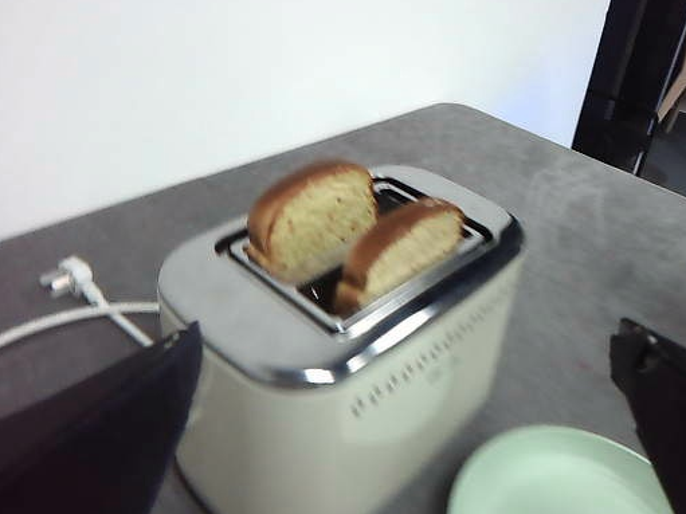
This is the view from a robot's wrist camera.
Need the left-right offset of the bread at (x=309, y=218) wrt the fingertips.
6.8 centimetres left
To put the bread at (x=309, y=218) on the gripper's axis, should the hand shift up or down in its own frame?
down
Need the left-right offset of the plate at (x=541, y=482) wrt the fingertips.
10.3 centimetres right
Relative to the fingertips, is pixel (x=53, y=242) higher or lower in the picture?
higher
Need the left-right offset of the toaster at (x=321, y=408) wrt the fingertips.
4.8 centimetres left
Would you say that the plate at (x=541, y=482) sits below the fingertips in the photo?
yes
